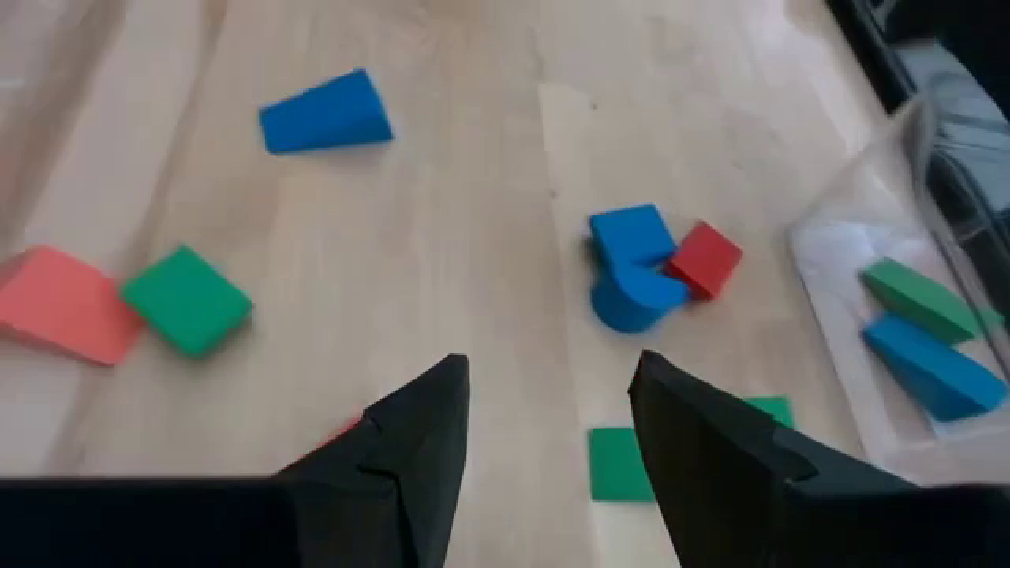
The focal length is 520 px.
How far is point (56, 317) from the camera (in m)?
0.179
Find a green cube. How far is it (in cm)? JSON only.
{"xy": [191, 305], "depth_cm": 19.2}
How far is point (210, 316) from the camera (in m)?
0.193
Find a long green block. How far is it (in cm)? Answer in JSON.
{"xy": [909, 292], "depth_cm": 29.6}
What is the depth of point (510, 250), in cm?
26.4
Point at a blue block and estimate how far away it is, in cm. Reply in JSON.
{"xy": [332, 117], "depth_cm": 25.8}
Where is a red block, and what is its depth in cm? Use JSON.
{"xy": [703, 262], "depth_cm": 26.3}
